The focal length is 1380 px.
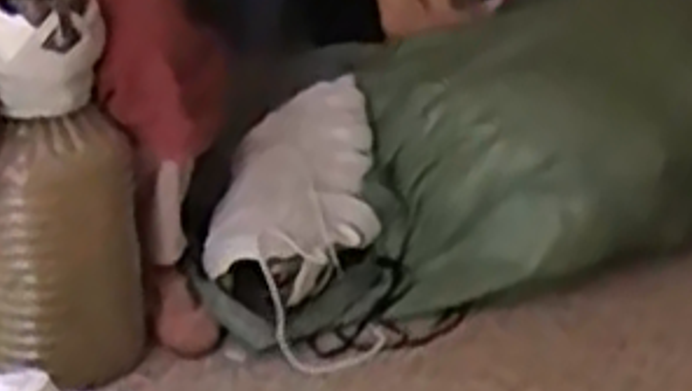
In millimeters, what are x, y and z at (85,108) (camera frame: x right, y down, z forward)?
(-274, -91, 1459)

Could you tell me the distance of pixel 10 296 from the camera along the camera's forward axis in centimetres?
151.2

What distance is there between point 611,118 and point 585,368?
12.07 inches

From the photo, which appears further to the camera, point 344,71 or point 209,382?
point 344,71

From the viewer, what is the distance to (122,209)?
1.55 meters

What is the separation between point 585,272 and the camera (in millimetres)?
1775

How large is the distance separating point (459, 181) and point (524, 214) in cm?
9.4

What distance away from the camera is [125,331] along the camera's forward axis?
5.375ft

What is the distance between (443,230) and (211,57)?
0.39 meters

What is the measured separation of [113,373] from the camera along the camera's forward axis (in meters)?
1.65

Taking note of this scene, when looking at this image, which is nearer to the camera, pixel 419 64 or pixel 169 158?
pixel 169 158

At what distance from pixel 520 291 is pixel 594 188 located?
166mm

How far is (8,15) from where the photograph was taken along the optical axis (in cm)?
138.9

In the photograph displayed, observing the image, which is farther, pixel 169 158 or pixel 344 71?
pixel 344 71

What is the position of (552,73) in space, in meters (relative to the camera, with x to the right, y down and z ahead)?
(0.257, -0.151, 1.713)

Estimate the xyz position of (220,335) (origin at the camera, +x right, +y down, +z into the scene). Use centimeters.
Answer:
(-14.9, 16.8, 164.3)

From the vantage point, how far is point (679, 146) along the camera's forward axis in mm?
1782

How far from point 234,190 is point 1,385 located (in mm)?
422

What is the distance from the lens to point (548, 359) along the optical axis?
1.65 meters

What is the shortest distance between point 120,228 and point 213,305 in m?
0.16

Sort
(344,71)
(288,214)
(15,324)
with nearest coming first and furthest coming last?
1. (15,324)
2. (288,214)
3. (344,71)

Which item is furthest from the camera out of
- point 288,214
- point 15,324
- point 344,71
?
point 344,71

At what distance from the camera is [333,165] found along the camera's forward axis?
1.76 m
